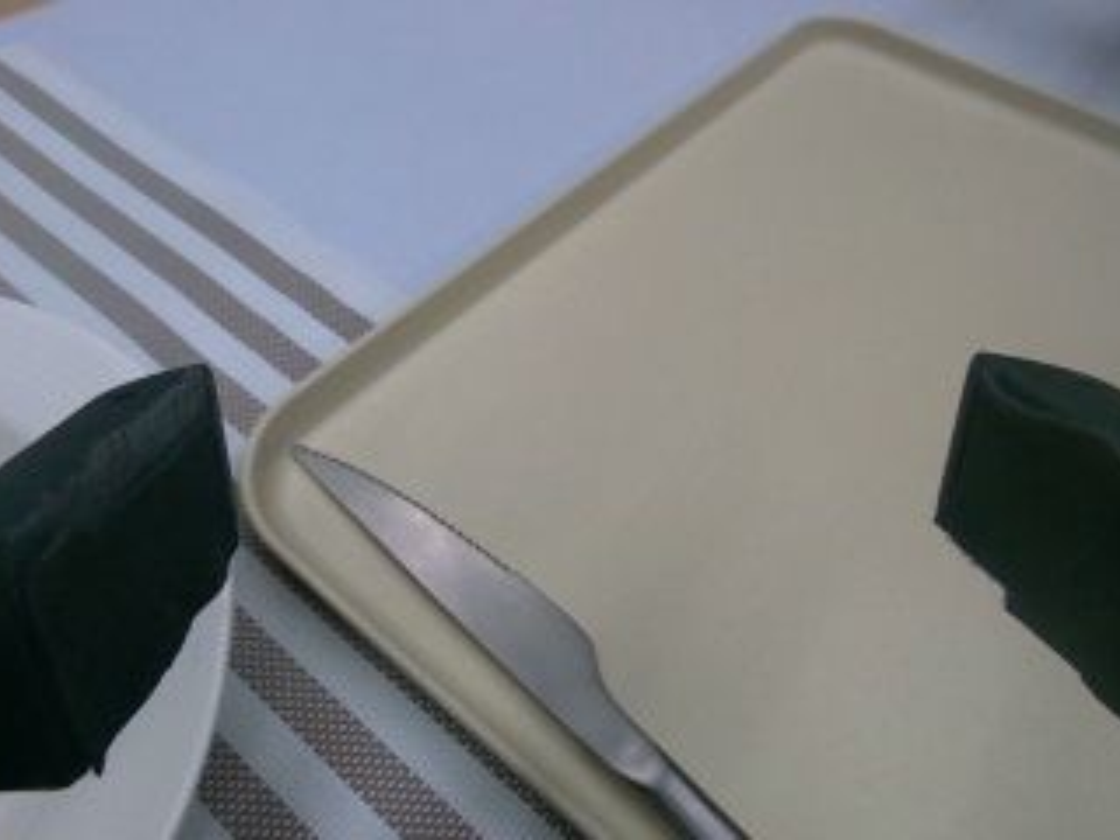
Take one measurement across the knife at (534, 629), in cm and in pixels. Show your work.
Real span ≈ 2.1 cm
Opposite edges: (502, 662), (559, 605)
Span in the image = sqrt((559 - 502)^2 + (662 - 605)^2) = 81 px
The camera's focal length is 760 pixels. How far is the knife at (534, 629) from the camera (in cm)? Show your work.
Depth = focal length * real span / span in the image = 760 * 2.1 / 81 = 19.7 cm
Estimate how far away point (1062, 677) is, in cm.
19.9
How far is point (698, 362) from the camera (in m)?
0.254
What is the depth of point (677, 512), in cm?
21.9
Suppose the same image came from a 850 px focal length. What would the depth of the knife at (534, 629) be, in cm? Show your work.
Depth = focal length * real span / span in the image = 850 * 2.1 / 81 = 22.0 cm
